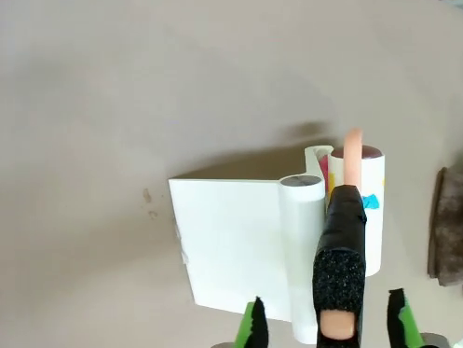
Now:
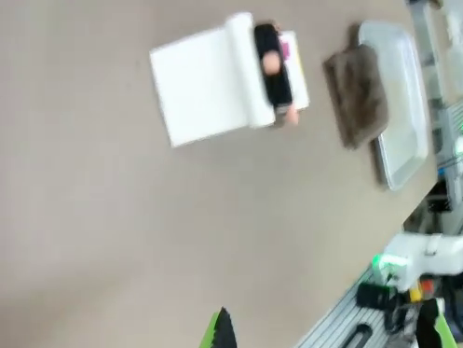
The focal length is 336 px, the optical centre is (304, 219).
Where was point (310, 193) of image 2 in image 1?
[375, 325]
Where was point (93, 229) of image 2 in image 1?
out of view
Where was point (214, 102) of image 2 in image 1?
[255, 283]
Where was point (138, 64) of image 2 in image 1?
[152, 195]
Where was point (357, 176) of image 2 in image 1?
[440, 293]
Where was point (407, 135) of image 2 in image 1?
out of view
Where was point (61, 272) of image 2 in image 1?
out of view
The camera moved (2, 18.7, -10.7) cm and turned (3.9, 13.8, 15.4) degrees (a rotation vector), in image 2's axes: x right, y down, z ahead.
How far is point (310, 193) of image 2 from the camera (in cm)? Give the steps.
Same point in image 1: (375, 325)
Lens distortion: too large to triangulate
Estimated depth ~ 52.1 cm
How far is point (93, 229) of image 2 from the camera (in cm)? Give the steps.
Same point in image 1: out of view, so can't triangulate
Estimated depth ~ 26.7 cm
